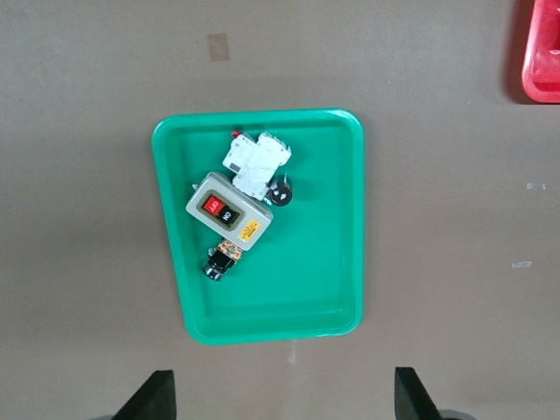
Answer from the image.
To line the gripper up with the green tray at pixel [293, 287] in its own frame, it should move 16 millimetres left and 54 millimetres down.
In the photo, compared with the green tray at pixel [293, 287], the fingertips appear lower.
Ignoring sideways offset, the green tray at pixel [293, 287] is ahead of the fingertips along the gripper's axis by 401 millimetres.
